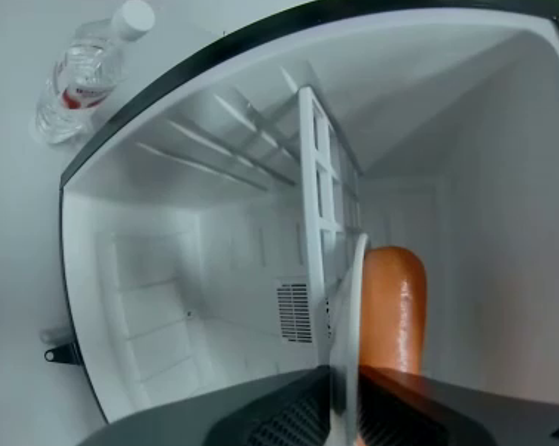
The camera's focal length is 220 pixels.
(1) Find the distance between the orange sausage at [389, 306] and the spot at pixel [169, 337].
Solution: Approximately 13.4 inches.
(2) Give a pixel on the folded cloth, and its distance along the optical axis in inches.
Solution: Not visible.
